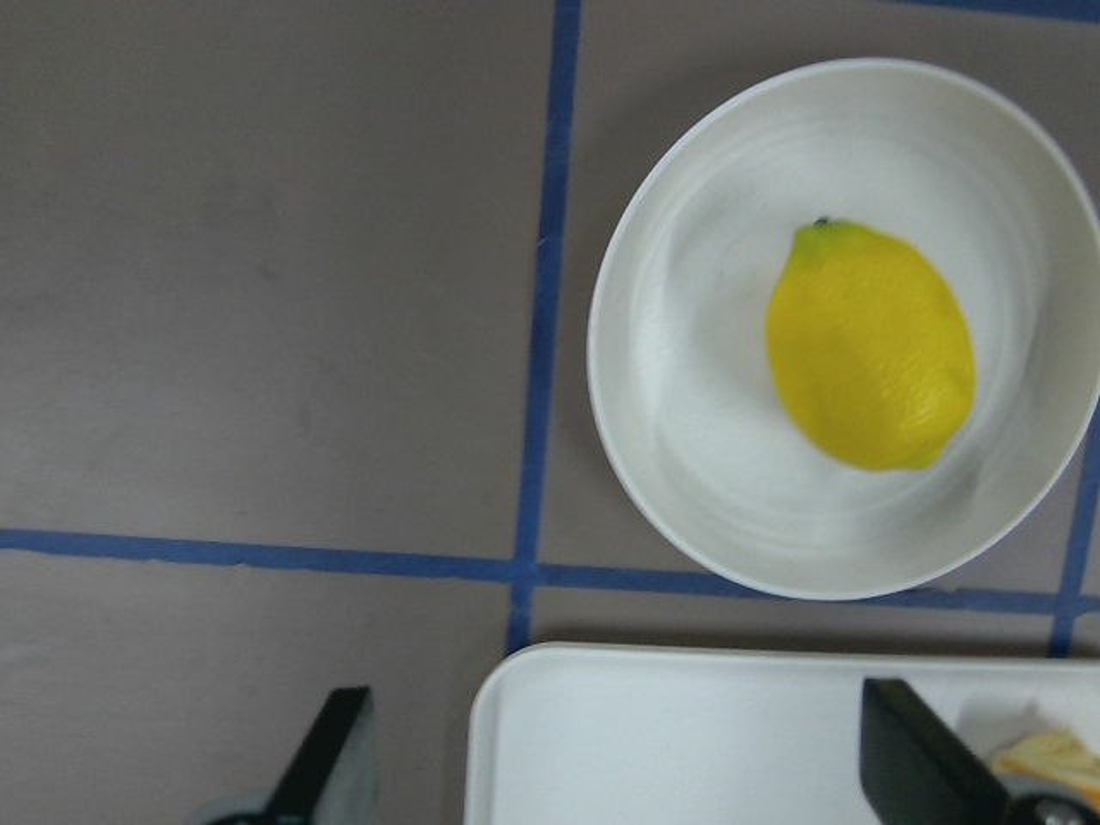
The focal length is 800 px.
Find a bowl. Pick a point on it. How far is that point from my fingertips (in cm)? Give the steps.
Where the fingertips would meet: at (612, 700), depth ≈ 16.0 cm
Bowl: at (903, 146), depth ≈ 30.0 cm
Forward = object depth - fingertip depth = 30.0 - 16.0 = 14.0 cm
Right of the fingertips ≈ 11.9 cm
Down from the fingertips ≈ -15.7 cm
Distance = √(forward² + right² + down²) = √(14.0² + 11.9² + (-15.7)²) = 24.2 cm
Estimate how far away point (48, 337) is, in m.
0.310
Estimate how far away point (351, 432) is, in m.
0.321
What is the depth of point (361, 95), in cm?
29.8
